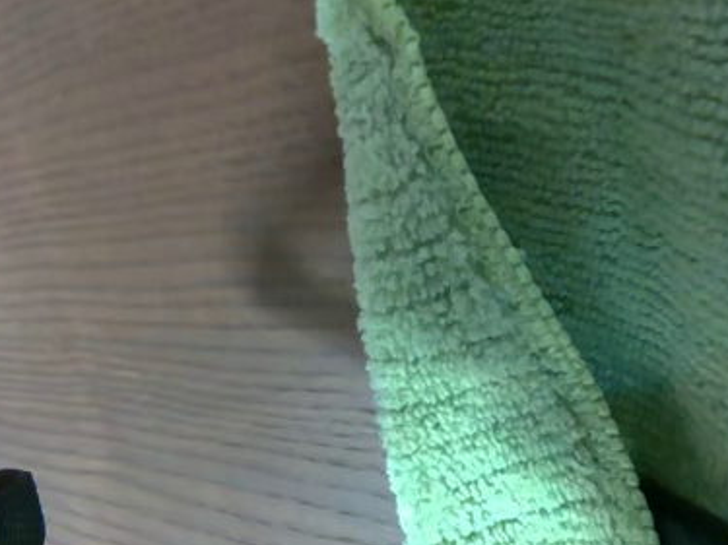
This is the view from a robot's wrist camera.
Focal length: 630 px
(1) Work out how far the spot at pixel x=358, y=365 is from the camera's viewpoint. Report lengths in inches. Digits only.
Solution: 4.6
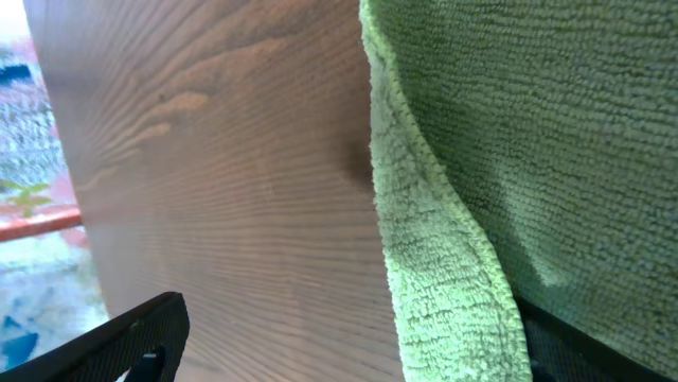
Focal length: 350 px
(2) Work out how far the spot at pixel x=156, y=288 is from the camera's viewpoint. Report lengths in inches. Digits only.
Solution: 13.2
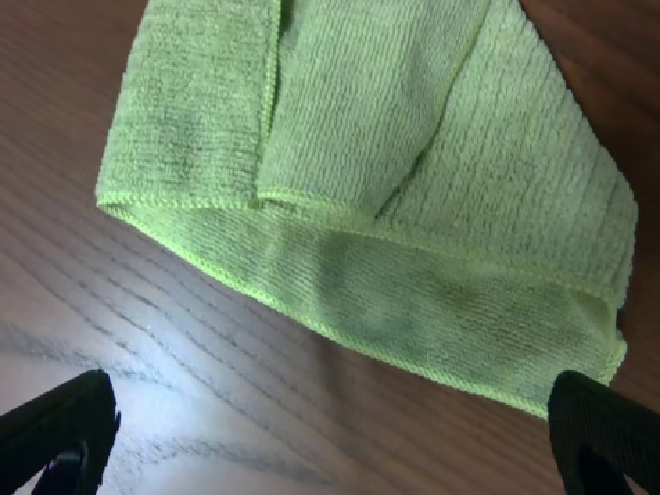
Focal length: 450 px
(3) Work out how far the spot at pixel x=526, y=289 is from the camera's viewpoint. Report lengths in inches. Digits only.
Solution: 7.1
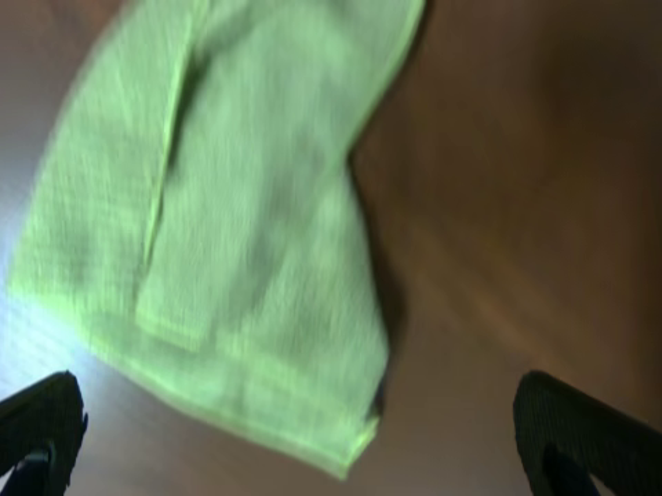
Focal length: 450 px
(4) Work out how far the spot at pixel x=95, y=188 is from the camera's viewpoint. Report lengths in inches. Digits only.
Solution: 8.3
